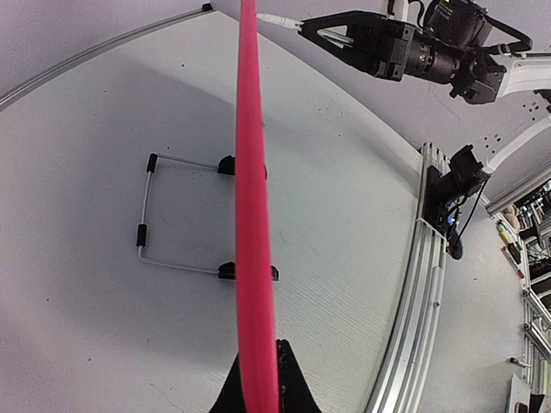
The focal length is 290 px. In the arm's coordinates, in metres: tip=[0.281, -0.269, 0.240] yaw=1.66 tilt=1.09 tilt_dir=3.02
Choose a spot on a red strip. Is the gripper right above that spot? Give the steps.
Red strip: pixel (253, 379)
Going straight down, the gripper lands at: (185, 365)
Gap right in the image: about -0.020 m, after correcting for the viewing angle (in raw pixels, the point is right of the landing spot)
Gap up in the image: about -0.010 m
Image right, in the arm's axes = (cos(yaw), sin(yaw)) = (cos(1.66), sin(1.66)) = (-0.089, 0.996)
Image up, in the arm's axes = (-sin(yaw), cos(yaw)) = (-0.996, -0.089)
Move = gap right * image right + gap up * image up = -0.020 * (-0.089, 0.996) + (-0.010) * (-0.996, -0.089) = (0.012, -0.019) m
Goal = tip + move = (0.281, -0.269) + (0.012, -0.019) = (0.293, -0.288) m
Distance to move = sqrt(0.012^2 + (-0.019)^2) = 0.022 m
Lined up (within 0.02 m)? 0.022 >= 0.02, so no
